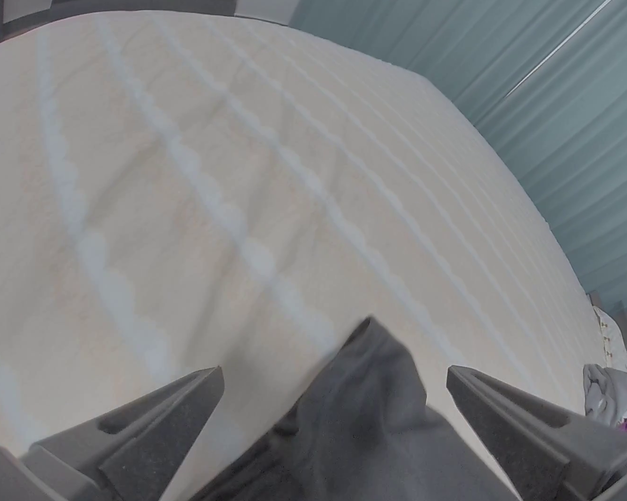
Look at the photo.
Given 2 inches, is the surface at <242, 425> nearer the camera than that?
Answer:
nope
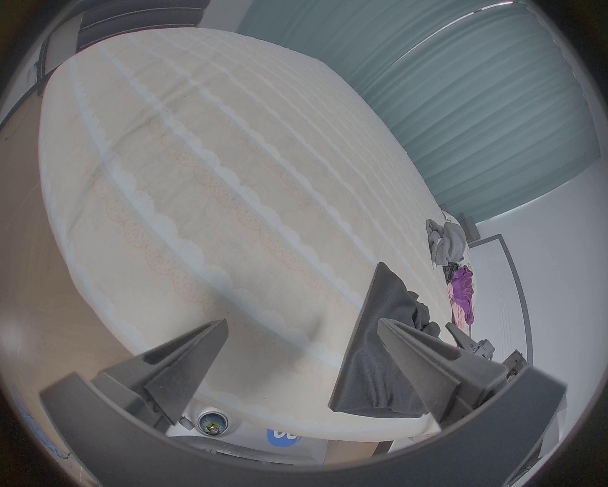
Given 11 inches, is the surface at <197, 199> nearer the camera than that?
Answer:
yep
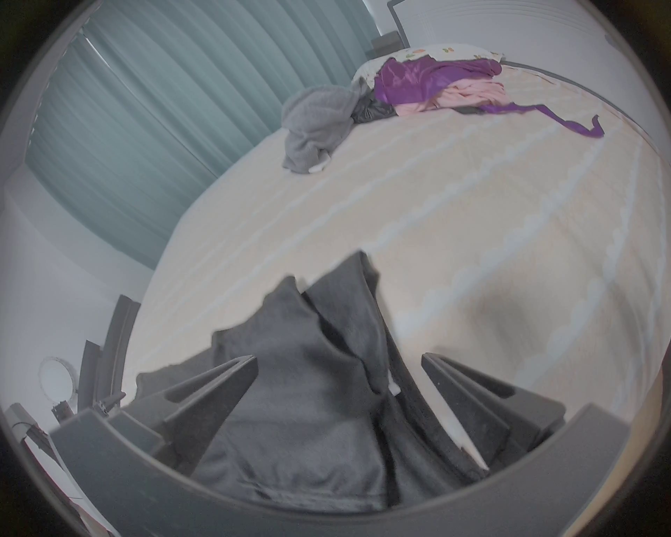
Given 3 inches, is the surface at <423, 274> nearer the camera than that?
Answer:
nope
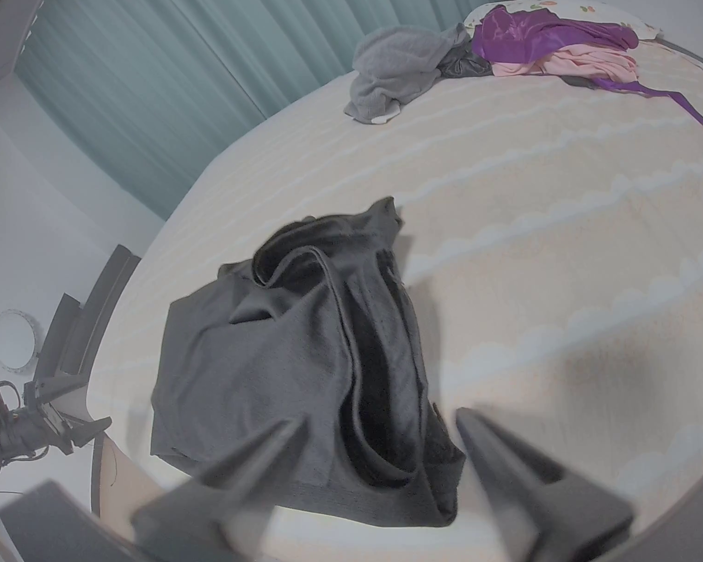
Given 200 inches, is the surface at <199, 171> nearer the camera than that?
Answer:
yep
